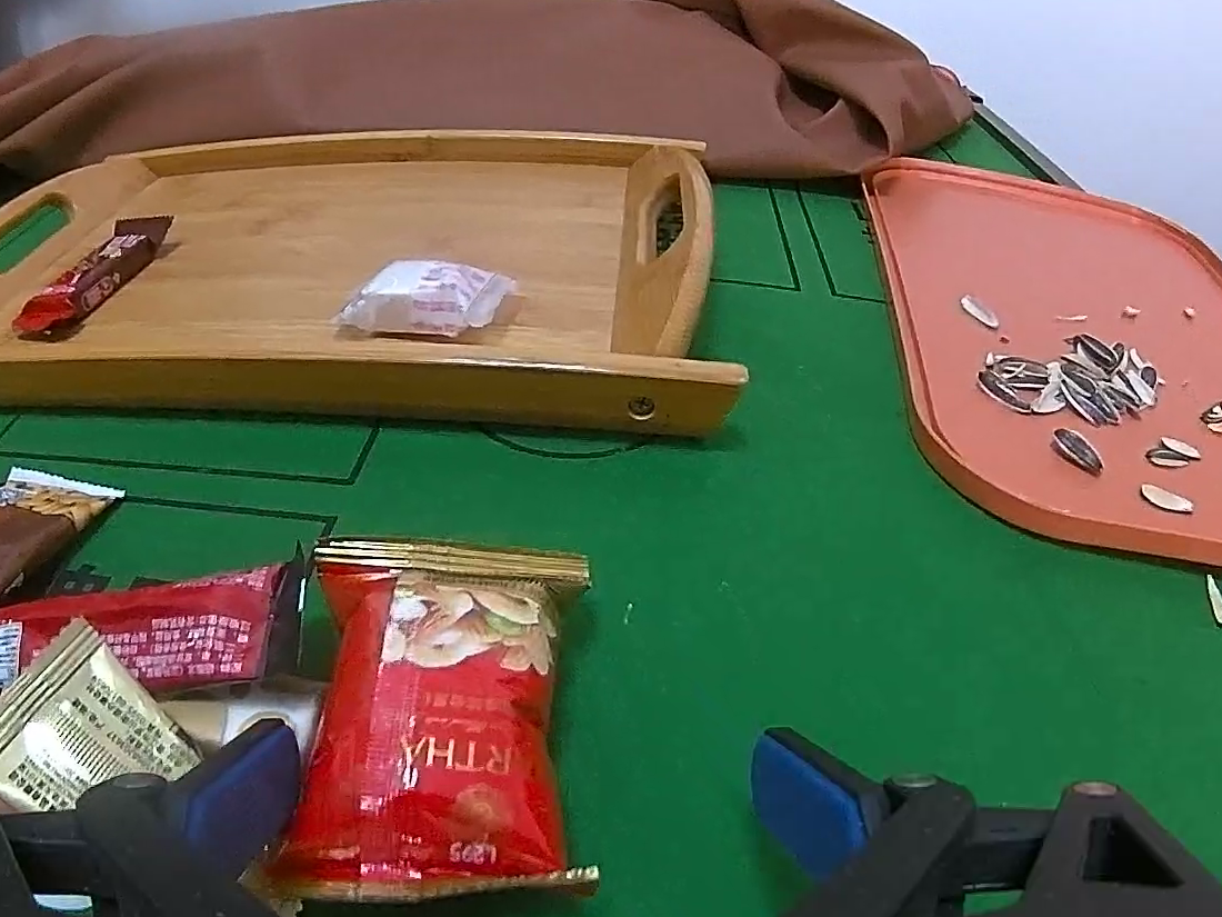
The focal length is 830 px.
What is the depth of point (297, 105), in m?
0.455
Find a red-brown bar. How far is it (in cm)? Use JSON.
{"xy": [97, 281], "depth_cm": 32.3}
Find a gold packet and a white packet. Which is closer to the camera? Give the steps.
Gold packet: pixel (69, 726), depth ≈ 14.2 cm
White packet: pixel (430, 298), depth ≈ 27.8 cm
Depths: 14.2 < 27.8
Closer: gold packet
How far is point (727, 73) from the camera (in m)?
0.469
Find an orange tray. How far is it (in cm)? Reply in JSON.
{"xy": [935, 292], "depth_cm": 34.1}
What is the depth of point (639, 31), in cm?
50.0
